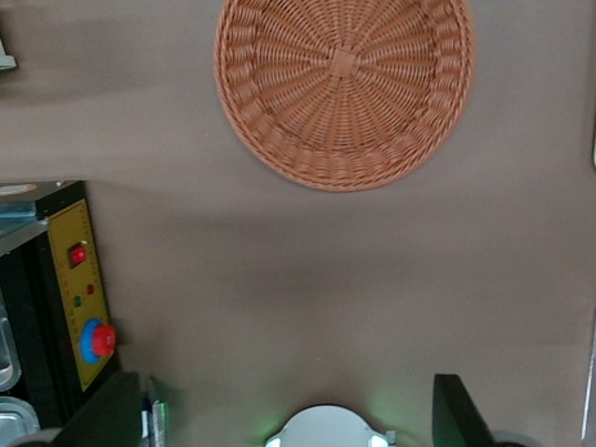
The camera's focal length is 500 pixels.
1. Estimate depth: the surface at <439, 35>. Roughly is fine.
57 cm
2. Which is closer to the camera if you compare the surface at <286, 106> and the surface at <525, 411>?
the surface at <286, 106>
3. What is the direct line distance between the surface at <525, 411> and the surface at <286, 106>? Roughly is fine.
57 cm
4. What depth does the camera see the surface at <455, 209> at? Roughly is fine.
65 cm
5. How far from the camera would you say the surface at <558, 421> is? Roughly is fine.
74 cm
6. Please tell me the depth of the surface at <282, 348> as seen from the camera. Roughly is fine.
73 cm
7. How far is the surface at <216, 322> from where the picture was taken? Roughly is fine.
73 cm
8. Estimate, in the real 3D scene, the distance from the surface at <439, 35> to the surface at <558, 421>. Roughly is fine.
60 cm
